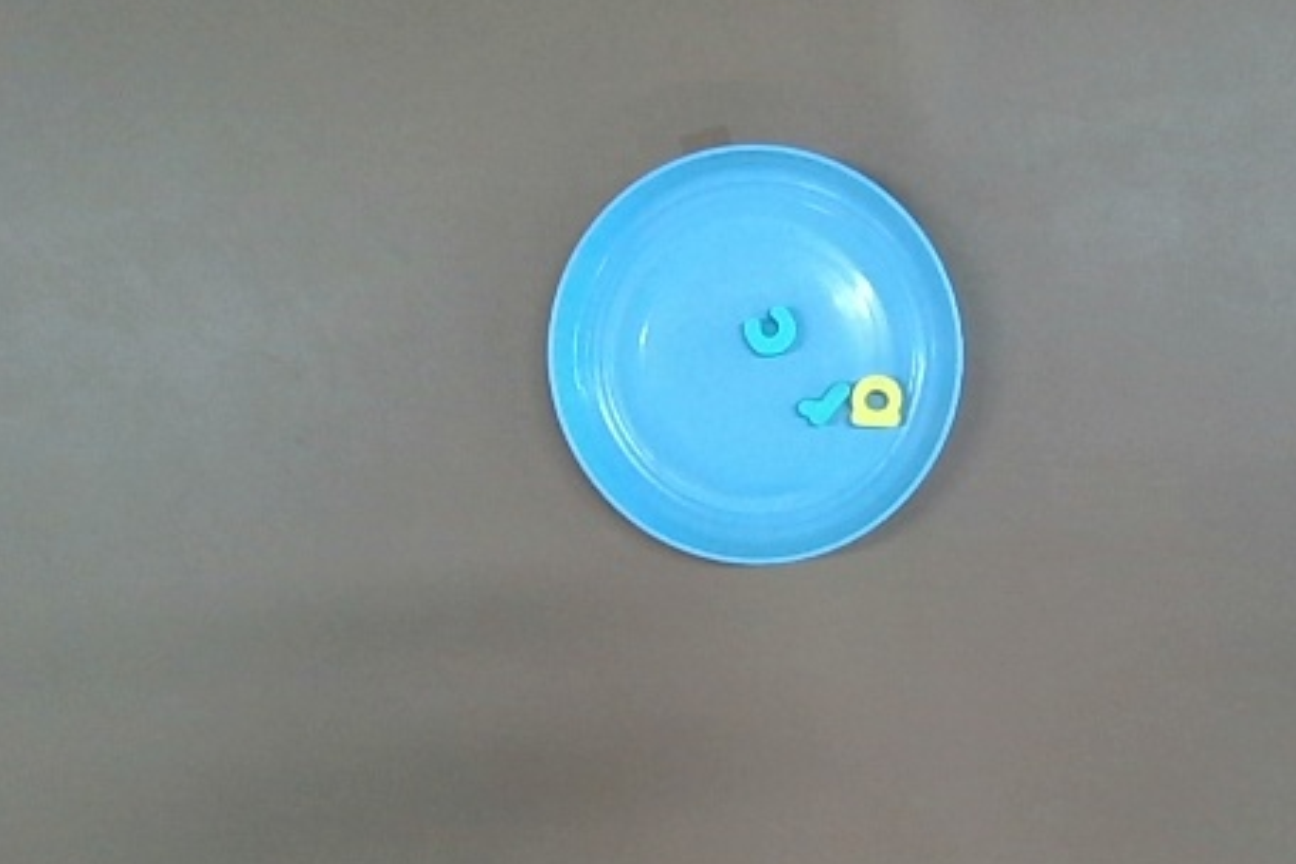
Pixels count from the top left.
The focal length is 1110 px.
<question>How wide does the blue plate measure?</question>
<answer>Around 0.199 metres, I'd say.</answer>
